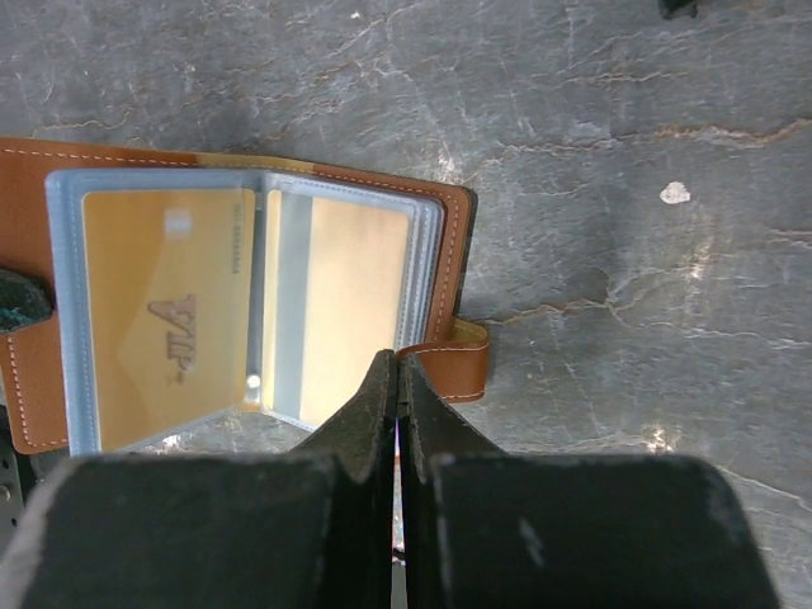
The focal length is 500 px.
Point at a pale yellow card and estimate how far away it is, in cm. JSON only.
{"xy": [168, 250], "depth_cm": 15.1}
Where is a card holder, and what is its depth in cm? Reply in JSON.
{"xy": [452, 348], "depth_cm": 16.0}
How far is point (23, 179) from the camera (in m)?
0.135
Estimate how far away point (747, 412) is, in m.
0.143
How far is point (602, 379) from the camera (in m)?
0.157
